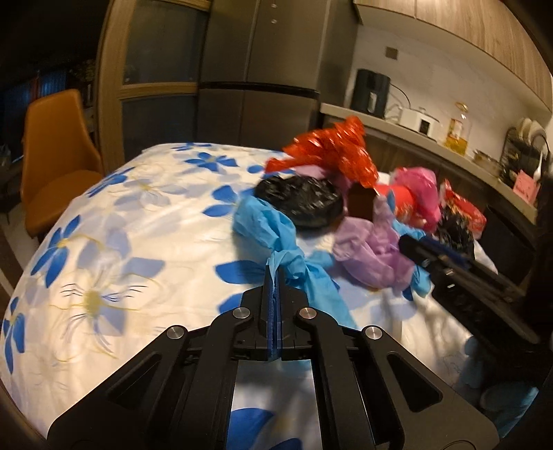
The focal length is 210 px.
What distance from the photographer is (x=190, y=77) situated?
1000mm

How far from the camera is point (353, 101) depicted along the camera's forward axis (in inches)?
41.84

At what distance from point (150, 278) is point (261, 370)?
0.094 meters

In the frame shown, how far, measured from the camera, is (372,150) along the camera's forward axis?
2.825 feet

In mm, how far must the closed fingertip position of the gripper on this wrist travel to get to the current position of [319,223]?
89

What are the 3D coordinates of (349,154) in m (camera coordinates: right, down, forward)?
(0.079, -0.070, 0.205)

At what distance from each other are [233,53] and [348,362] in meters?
1.190

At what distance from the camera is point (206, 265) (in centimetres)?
14.7

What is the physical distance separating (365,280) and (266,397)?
121 mm

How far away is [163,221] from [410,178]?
11.92 inches

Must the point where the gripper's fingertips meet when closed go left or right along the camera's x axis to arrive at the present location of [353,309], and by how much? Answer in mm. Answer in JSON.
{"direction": "right", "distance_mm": 60}

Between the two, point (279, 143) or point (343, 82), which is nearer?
point (279, 143)

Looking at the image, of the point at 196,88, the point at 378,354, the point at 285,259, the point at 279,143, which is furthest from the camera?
the point at 196,88

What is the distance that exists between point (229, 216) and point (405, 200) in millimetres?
204

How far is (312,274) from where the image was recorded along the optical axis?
13.2 centimetres

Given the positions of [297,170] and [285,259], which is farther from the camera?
[297,170]

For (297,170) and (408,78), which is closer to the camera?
(297,170)

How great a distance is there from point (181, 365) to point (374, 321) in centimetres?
13.4

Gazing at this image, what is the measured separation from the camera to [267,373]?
0.093 meters

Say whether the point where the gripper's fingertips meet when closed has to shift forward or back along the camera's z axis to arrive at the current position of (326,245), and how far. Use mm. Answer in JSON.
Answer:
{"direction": "forward", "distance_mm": 70}

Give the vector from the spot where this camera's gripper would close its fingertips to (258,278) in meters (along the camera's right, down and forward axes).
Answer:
(-0.011, 0.006, 0.014)

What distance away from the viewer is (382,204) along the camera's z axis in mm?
173

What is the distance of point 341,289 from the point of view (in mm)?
156

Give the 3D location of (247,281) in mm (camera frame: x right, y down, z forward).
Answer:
(-18, 42, 140)

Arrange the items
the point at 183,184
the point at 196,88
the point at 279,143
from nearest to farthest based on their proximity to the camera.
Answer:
1. the point at 183,184
2. the point at 279,143
3. the point at 196,88

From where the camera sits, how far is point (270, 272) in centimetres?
11.1

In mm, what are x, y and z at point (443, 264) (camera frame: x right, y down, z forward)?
(111, 29, 103)
